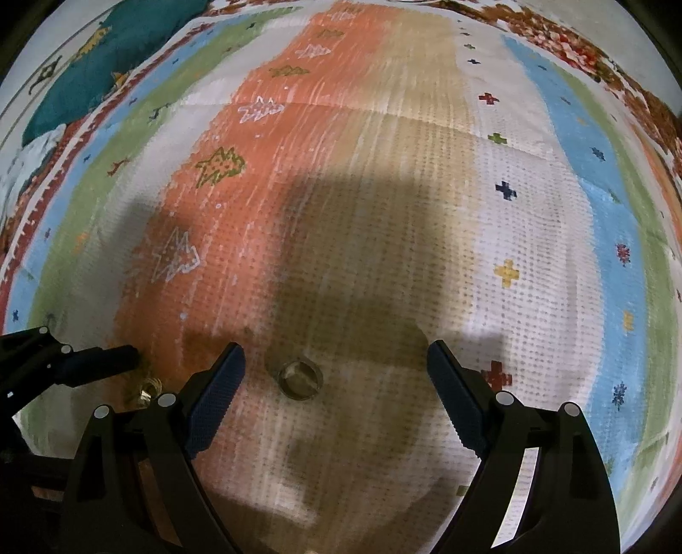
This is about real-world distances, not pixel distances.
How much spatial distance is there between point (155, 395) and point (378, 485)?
12.8 centimetres

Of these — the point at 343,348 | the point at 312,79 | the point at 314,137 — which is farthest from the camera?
the point at 312,79

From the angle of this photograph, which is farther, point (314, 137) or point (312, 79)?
point (312, 79)

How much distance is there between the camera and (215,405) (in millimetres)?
80

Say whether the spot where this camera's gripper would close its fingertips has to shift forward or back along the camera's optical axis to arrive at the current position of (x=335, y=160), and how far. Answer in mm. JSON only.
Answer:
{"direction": "forward", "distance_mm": 23}

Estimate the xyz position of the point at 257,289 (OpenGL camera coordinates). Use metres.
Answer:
(-0.042, -0.005, -0.128)

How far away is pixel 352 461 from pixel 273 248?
0.114 meters

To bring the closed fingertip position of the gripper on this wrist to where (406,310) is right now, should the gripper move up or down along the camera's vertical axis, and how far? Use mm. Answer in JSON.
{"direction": "up", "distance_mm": 21}

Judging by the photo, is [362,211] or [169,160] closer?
[362,211]

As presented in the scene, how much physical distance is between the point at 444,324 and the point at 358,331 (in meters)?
0.042

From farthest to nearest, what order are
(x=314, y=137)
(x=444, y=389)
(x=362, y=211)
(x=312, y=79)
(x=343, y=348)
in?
(x=312, y=79), (x=314, y=137), (x=362, y=211), (x=343, y=348), (x=444, y=389)

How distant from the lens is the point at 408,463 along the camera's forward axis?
0.096 meters

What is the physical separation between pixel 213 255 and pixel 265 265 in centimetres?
3.4

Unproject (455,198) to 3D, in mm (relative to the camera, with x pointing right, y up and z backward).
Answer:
(68, 48, -140)

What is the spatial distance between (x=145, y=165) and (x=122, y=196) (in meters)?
0.034

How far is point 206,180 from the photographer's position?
0.153 metres

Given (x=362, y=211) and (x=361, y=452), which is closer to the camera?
(x=361, y=452)

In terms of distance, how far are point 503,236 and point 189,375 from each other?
19.1 centimetres

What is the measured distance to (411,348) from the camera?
0.116 meters

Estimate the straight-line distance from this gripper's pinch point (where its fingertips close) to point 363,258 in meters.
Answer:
0.048

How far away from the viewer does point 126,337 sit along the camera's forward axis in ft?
0.399

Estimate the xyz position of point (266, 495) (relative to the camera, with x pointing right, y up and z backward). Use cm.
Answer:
(-3.7, -10.9, -9.4)

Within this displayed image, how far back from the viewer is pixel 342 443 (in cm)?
10.3

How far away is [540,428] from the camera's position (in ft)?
0.182

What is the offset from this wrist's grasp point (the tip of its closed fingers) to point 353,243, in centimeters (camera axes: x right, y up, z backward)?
(0.6, 5.5, -0.5)

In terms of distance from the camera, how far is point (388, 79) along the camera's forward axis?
0.602 feet

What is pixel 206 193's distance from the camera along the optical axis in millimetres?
150
